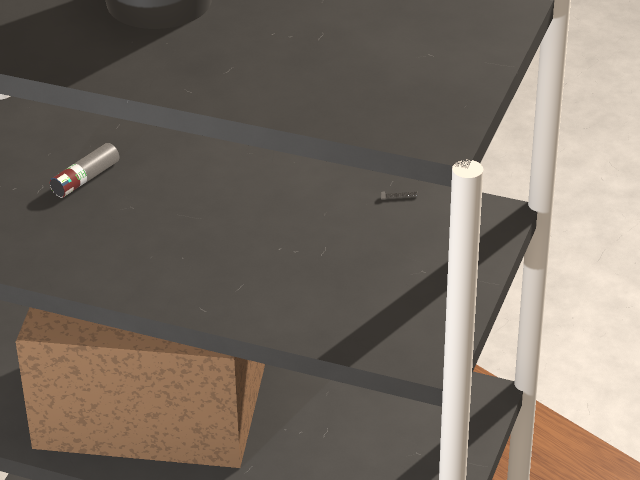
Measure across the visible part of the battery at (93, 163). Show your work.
Real size ≈ 5.2 cm
Opposite edges: (52, 190), (116, 149)
Size in the image = sqrt((116 - 52)^2 + (190 - 149)^2) = 76 px
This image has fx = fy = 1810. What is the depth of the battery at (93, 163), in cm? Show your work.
Distance from the camera = focal length * real size / size in the image = 1810 * 5.2 / 76 = 123.8 cm
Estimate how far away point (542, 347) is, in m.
3.104
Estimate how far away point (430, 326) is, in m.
1.060
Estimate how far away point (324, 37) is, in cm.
101.8
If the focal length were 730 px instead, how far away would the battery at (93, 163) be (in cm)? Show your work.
Distance from the camera = focal length * real size / size in the image = 730 * 5.2 / 76 = 49.9 cm
